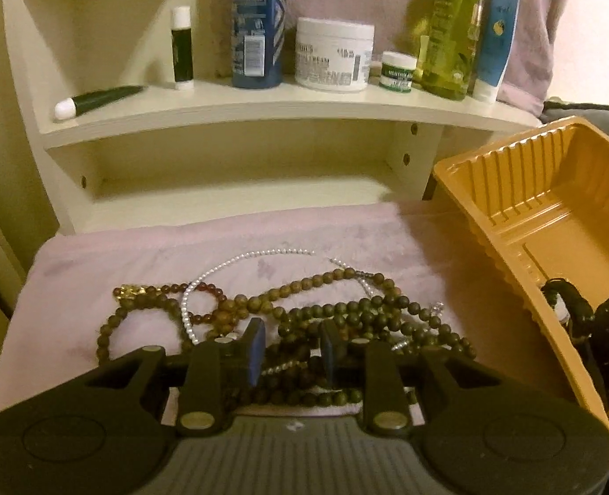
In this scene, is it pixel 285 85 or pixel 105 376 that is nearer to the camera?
pixel 105 376

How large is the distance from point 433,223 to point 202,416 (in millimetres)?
258

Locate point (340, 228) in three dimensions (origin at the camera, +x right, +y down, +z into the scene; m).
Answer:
(0.028, -0.015, 0.260)

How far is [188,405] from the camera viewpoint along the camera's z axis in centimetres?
6.4

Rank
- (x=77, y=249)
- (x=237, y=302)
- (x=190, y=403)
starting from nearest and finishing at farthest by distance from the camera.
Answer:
(x=190, y=403)
(x=237, y=302)
(x=77, y=249)

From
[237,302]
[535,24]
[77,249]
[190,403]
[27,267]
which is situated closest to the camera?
[190,403]

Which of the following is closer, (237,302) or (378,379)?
(378,379)

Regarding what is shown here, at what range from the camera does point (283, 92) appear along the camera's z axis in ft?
0.743

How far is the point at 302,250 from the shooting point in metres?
0.237

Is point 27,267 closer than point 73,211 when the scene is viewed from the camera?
No

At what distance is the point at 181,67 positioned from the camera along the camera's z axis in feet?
0.705

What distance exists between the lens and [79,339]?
0.162 metres

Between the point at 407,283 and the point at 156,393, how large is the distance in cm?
18.4

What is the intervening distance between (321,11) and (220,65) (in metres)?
0.100

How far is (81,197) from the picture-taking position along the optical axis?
250 millimetres

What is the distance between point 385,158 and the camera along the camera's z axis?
36.1 centimetres

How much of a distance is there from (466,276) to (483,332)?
0.166ft

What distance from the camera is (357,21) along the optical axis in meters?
0.244

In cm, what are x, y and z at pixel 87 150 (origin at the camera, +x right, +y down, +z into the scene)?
(-20.6, -9.2, 25.6)

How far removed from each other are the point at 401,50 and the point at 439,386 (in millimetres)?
306

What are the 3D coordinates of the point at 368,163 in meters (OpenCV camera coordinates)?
(0.071, -0.094, 0.356)

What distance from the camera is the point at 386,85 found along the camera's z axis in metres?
0.259

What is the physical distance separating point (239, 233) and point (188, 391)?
184 mm
